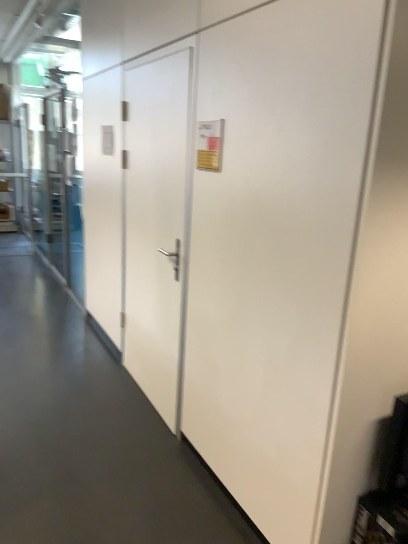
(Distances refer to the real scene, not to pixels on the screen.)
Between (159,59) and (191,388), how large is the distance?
1.78 meters

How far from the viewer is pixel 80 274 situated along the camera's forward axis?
4090mm

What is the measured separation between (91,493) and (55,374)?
1.20m

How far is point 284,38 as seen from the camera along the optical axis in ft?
4.92

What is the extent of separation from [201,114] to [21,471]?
6.32ft

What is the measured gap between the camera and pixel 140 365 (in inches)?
119

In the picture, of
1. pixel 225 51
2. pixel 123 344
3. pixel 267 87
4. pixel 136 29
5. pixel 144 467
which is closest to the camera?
pixel 267 87

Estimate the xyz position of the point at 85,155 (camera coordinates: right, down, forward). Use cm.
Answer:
(-95, -89, 365)

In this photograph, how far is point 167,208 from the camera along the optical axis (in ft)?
8.14

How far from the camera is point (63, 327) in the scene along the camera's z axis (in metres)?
3.97

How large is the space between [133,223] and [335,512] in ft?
6.66

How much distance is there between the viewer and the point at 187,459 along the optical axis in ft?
7.83

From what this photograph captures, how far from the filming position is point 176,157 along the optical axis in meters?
2.45

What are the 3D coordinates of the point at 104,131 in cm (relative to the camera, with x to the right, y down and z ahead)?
(-80, -109, 368)

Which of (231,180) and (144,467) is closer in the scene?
(231,180)

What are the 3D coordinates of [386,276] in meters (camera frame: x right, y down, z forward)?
(0.54, 0.03, 1.33)

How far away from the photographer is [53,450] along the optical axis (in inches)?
94.3

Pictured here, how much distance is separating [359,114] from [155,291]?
67.1 inches

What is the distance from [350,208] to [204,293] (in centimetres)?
101

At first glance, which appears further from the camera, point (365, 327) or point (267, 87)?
point (267, 87)

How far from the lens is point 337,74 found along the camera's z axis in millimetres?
1325

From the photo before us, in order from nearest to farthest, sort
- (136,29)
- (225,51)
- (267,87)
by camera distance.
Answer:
1. (267,87)
2. (225,51)
3. (136,29)

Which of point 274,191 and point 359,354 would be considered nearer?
point 359,354
